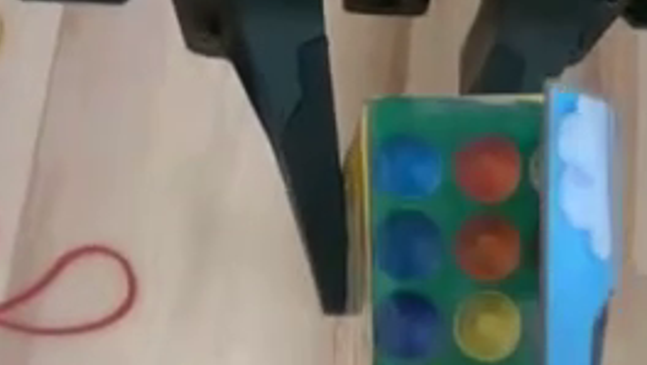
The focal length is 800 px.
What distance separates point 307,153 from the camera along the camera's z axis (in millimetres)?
155

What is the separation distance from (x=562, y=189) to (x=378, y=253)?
0.02m

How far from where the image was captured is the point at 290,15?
15.8 centimetres

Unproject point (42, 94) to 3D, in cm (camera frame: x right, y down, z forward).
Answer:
(-10.8, -3.3, 32.4)

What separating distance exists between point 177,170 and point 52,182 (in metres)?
0.05

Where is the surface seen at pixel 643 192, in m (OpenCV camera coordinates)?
(0.125, 0.004, 0.302)

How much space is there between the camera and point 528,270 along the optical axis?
8.5cm

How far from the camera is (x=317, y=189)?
0.15 m

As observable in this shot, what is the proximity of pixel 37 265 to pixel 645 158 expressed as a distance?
0.24 m

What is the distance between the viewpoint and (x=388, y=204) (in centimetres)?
8.9

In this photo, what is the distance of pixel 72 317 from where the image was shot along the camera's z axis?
0.29 m

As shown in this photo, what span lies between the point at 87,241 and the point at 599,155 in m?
0.25

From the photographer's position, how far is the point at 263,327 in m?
0.29

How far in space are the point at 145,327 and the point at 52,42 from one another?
0.396ft

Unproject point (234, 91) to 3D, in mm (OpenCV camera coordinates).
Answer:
(-34, -34, 322)

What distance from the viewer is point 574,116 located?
85 millimetres

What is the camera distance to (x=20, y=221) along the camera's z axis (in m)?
0.31
